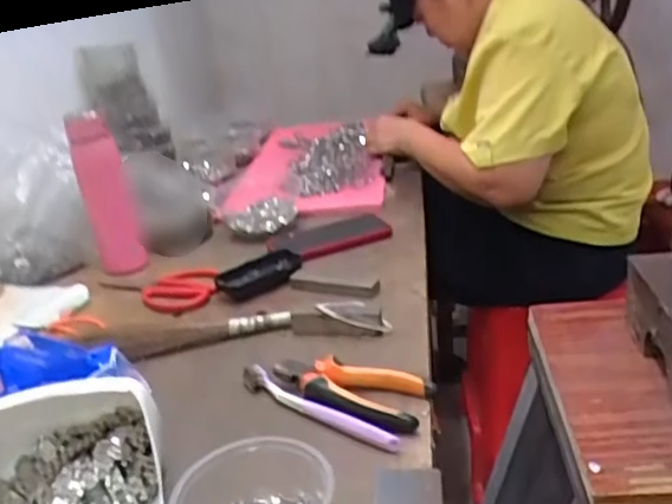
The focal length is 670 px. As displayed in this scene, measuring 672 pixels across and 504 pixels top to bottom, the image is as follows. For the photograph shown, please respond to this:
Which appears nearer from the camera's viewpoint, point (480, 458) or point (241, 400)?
point (241, 400)

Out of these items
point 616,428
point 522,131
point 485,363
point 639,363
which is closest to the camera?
point 616,428

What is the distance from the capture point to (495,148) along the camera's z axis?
3.427 feet

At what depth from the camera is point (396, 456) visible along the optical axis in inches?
20.52

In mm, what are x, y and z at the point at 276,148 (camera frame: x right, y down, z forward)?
(-126, -218, 1405)

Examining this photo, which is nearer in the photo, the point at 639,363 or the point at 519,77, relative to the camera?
the point at 639,363

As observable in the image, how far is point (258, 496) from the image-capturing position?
494mm

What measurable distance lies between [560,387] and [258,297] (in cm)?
35.2

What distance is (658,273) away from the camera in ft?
2.093

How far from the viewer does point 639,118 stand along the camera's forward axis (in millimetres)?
1080

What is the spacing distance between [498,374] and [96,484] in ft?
3.093

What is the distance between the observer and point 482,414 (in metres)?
1.327

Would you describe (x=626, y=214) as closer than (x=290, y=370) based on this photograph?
No

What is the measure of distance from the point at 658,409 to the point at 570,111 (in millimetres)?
615

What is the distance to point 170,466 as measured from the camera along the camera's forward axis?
1.775 ft

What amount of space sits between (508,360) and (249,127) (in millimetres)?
721

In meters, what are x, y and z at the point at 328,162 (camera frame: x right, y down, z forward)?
(-0.014, -0.163, 1.224)

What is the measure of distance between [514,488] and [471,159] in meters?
0.495

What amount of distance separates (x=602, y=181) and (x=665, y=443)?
64.3 centimetres

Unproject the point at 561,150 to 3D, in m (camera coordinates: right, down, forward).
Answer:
(0.363, -0.163, 1.077)

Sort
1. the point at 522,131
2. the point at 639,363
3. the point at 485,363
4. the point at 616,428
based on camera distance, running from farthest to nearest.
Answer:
1. the point at 485,363
2. the point at 522,131
3. the point at 639,363
4. the point at 616,428

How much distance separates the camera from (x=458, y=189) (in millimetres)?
1092

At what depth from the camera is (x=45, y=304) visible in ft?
2.640
